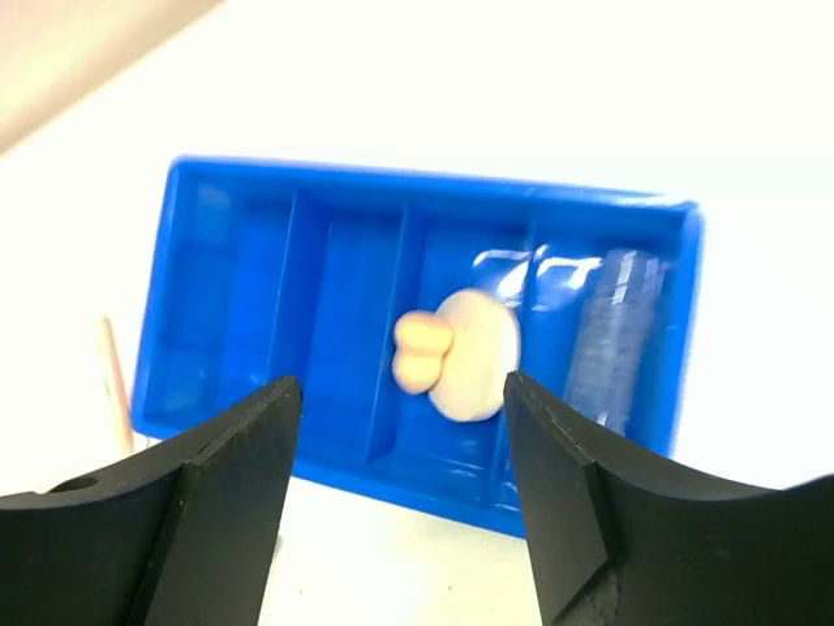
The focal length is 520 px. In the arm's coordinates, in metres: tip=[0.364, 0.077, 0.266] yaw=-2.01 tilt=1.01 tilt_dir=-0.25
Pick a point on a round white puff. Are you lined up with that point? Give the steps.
Round white puff: at (485, 352)
Where the gripper would land if it went straight down: (495, 377)
Error right in the picture: about -0.007 m
Error up in the picture: about 0.015 m
Picture right, in the arm's axes = (cos(yaw), sin(yaw)) = (cos(-2.01), sin(-2.01)) = (-0.425, -0.905)
Picture up, in the arm's axes = (-sin(yaw), cos(yaw)) = (0.905, -0.425)
Move = error right * picture right + error up * picture up = -0.007 * (-0.425, -0.905) + 0.015 * (0.905, -0.425) = (0.017, 0.000) m
New position = tip + move = (0.364, 0.077) + (0.017, 0.000) = (0.381, 0.077) m
Distance to move = sqrt(0.017^2 + 0.000^2) = 0.017 m
Lined up (within 0.02 m)? 0.017 < 0.02, so yes
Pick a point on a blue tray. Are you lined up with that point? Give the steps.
Blue tray: at (291, 266)
Where the gripper would land if it went straight down: (495, 377)
Error right in the picture: about -0.145 m
Error up in the picture: about 0.080 m
Picture right, in the arm's axes = (cos(yaw), sin(yaw)) = (cos(-2.01), sin(-2.01)) = (-0.425, -0.905)
Picture up, in the arm's axes = (-sin(yaw), cos(yaw)) = (0.905, -0.425)
Move = error right * picture right + error up * picture up = -0.145 * (-0.425, -0.905) + 0.080 * (0.905, -0.425) = (0.134, 0.097) m
New position = tip + move = (0.364, 0.077) + (0.134, 0.097) = (0.498, 0.174) m
Distance to move = sqrt(0.134^2 + 0.097^2) = 0.165 m
Lined up (within 0.02 m)? 0.165 >= 0.02, so no
